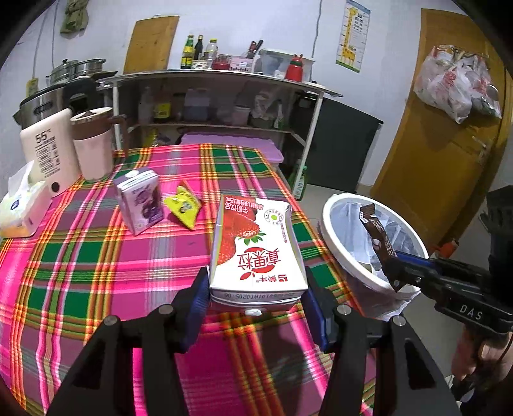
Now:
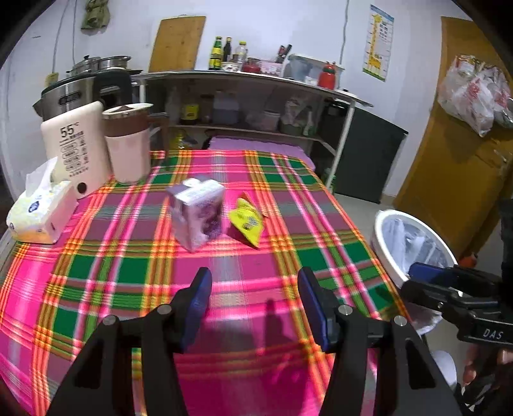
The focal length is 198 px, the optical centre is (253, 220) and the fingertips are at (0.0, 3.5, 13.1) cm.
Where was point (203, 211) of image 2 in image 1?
[140, 197]
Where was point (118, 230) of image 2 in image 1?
[82, 221]
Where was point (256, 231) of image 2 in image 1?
[191, 214]
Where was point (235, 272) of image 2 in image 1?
[169, 250]
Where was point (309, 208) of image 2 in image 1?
[252, 193]
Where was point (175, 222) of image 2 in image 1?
[121, 209]
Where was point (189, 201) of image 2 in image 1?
[127, 188]
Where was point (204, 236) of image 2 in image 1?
[146, 221]
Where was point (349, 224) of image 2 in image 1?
[293, 207]
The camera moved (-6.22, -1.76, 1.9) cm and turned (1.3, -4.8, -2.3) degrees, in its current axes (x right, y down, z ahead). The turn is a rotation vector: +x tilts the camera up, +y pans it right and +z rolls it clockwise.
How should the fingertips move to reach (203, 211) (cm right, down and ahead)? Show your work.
In image 1: (140, 197)
Lens distortion: too large to triangulate
Depth by eye ≈ 19.3 cm
Right of the camera = (x − centre x) × depth / focal length = (203 − 253) × 19.3 / 198 = -4.9 cm
Down from the camera = (y − centre y) × depth / focal length = (211 − 220) × 19.3 / 198 = -0.9 cm
From the fingertips = (right, down, depth) − fingertips = (-4.9, -0.9, 19.3) − (0.0, 3.5, 13.1) = (-4.9, -4.4, 6.2) cm
Would the fingertips close on that exact spot? no
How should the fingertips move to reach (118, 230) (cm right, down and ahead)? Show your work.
In image 1: (82, 221)
Lens distortion: too large to triangulate
Depth by eye ≈ 21.6 cm
Right of the camera ≈ -17.7 cm
Down from the camera ≈ 1.4 cm
From the fingertips = (right, down, depth) − fingertips = (-17.7, 1.4, 21.6) − (0.0, 3.5, 13.1) = (-17.7, -2.1, 8.5) cm
Would the fingertips close on that exact spot? no
